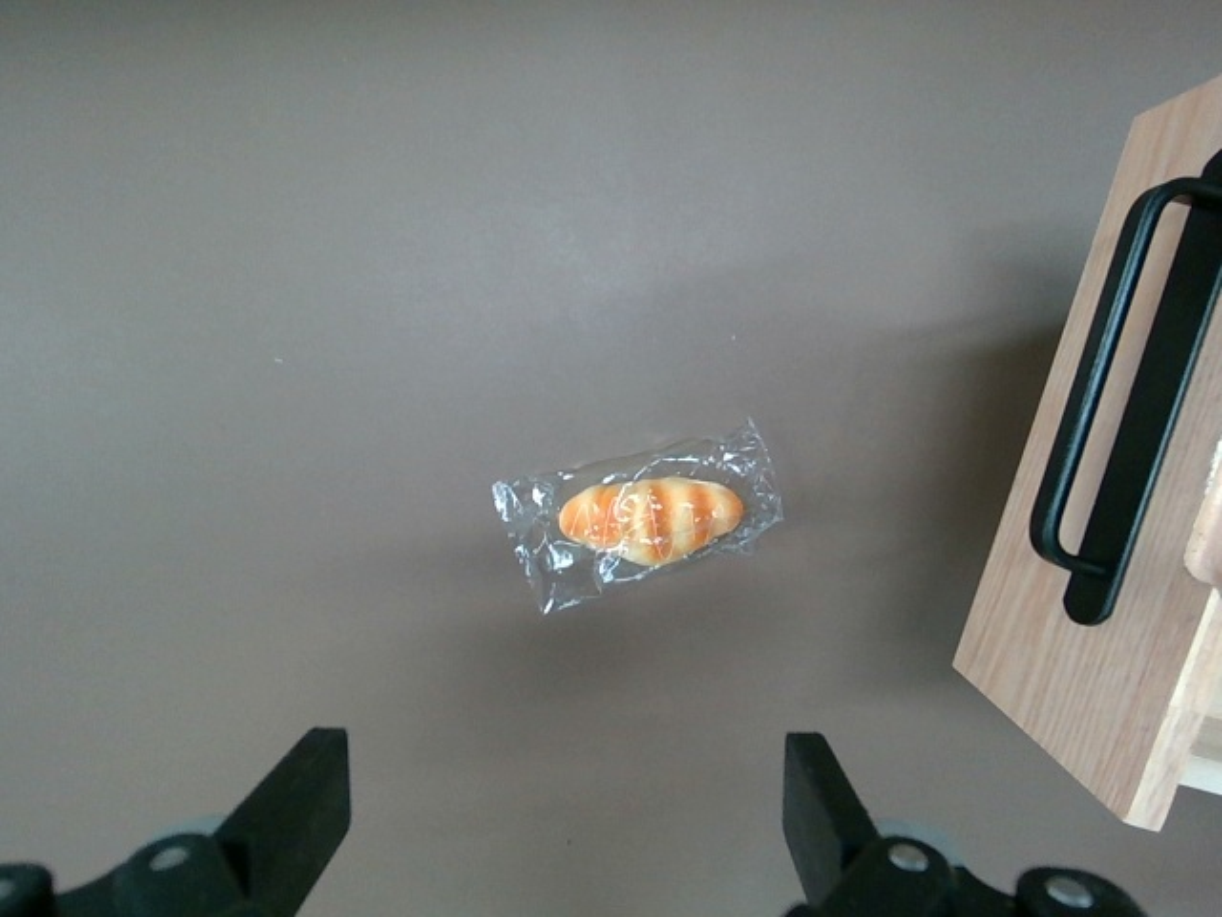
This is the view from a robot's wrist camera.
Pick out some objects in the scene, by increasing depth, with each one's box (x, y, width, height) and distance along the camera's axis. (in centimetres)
wooden drawer: [955, 76, 267, 753], 28.1 cm
plastic wrapped bread: [493, 420, 290, 193], 50.7 cm

